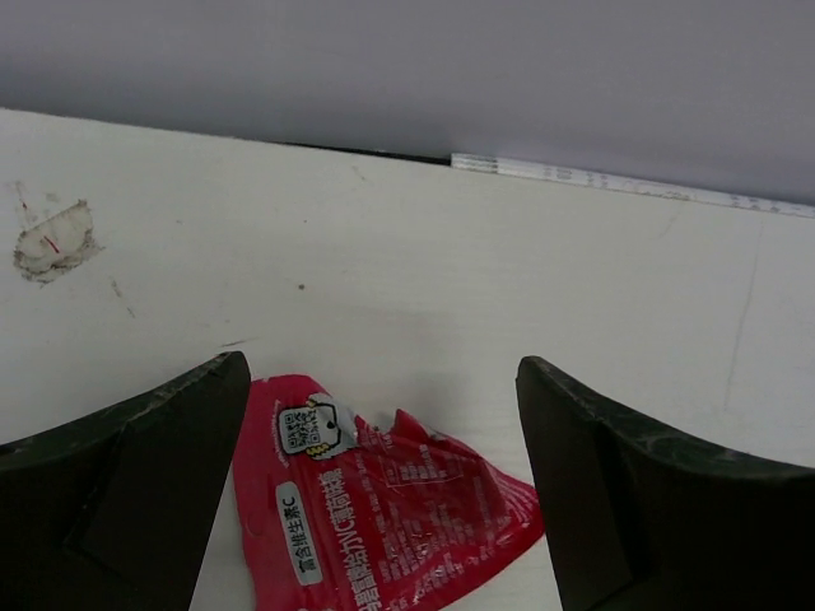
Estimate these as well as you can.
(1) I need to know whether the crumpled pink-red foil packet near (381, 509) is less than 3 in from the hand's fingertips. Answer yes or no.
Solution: yes
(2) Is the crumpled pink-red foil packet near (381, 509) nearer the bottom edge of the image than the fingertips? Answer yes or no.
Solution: yes
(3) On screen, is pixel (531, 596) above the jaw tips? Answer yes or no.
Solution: no
